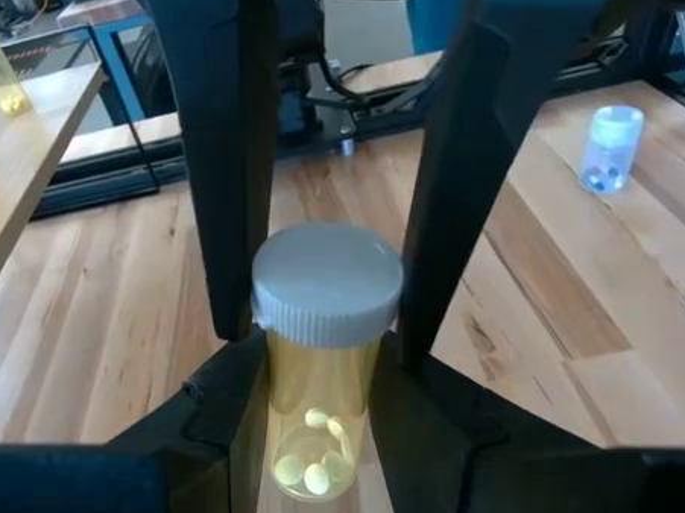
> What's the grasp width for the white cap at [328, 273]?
about 0.026 m
